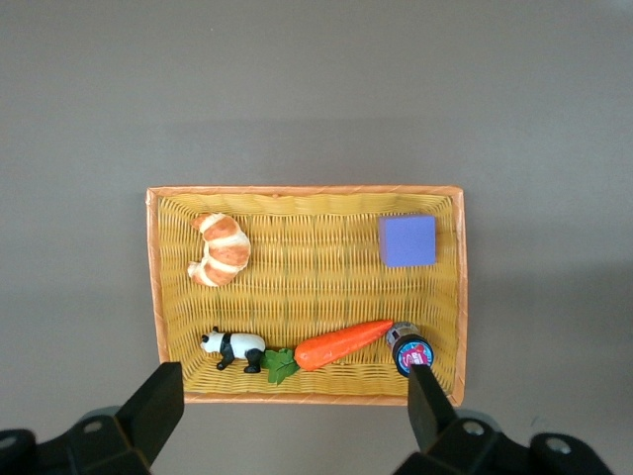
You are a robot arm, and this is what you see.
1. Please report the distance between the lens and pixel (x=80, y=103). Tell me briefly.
52.9 cm.
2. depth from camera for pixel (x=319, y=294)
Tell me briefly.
54.4 cm or so.
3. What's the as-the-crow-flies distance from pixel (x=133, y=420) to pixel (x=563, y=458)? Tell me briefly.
approx 11.6 cm
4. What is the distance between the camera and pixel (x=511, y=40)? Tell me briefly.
Looks like 50.9 cm.
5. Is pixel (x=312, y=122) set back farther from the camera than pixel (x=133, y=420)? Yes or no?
yes
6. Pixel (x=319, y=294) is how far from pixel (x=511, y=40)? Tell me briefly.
It's about 43.1 cm.
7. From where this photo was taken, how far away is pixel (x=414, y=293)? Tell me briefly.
About 53.8 cm from the camera.
